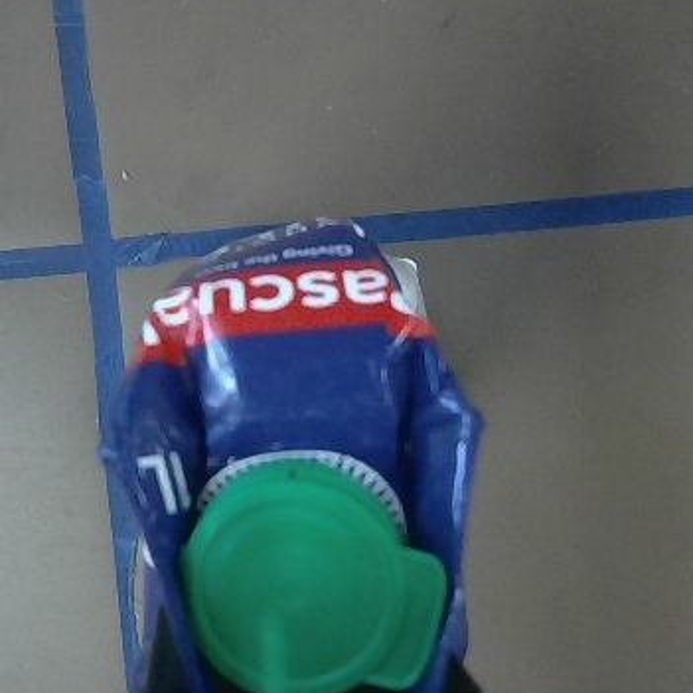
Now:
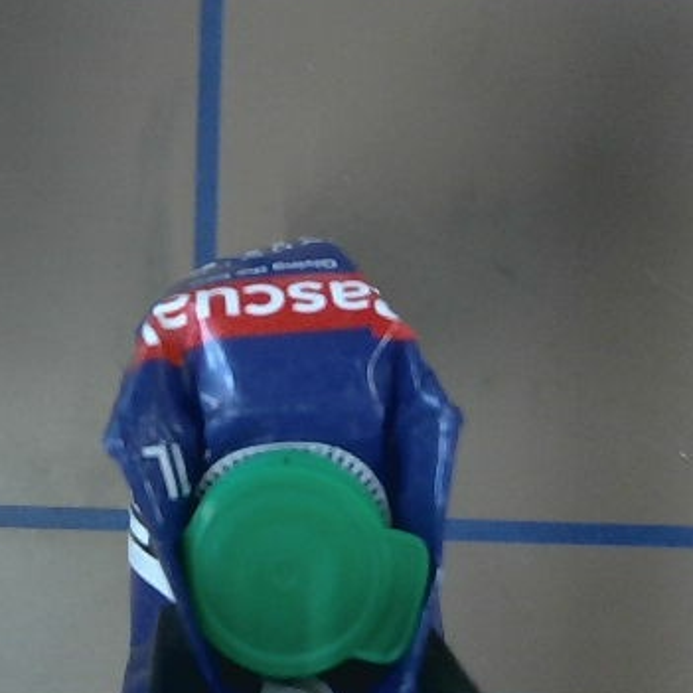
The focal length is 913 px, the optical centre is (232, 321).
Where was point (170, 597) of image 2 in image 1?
moved
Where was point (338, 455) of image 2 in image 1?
moved
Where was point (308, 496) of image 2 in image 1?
moved
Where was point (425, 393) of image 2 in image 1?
moved
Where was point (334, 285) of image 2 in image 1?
moved
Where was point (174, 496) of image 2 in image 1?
moved
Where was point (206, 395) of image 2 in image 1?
moved
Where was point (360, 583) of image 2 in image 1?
moved
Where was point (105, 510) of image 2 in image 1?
out of view
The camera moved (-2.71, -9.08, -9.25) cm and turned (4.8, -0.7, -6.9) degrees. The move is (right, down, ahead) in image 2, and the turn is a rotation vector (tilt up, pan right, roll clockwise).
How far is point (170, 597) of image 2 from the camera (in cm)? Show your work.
In image 1: it moved, so can't triangulate
Estimated depth: about 13.9 cm
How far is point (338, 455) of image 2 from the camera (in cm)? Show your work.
In image 1: it moved, so can't triangulate
Estimated depth: about 13.7 cm
